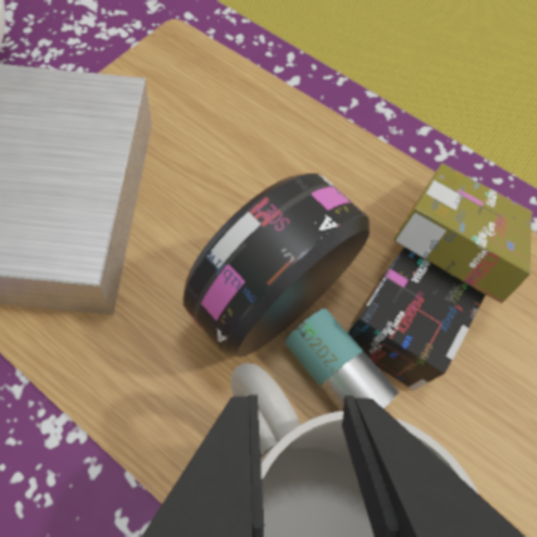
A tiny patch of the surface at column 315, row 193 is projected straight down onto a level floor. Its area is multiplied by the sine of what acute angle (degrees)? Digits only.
66
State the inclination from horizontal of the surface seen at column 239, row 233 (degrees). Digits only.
25
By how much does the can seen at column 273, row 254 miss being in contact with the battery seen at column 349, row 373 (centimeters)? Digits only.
0.5
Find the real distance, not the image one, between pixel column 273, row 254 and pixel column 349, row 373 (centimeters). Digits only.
7.5
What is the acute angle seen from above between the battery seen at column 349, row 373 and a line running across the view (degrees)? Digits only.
51
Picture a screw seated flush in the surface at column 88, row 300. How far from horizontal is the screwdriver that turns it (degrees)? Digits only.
0
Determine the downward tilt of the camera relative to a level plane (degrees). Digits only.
63
